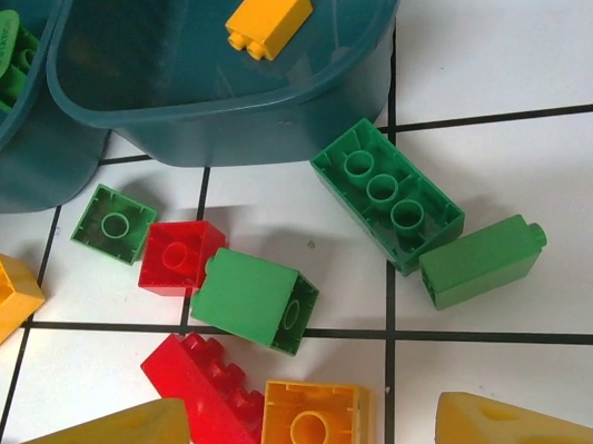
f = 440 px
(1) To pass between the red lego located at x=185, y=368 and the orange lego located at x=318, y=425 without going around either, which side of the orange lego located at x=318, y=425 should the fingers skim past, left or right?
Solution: left
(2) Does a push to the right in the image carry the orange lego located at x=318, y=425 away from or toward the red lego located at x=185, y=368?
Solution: away from
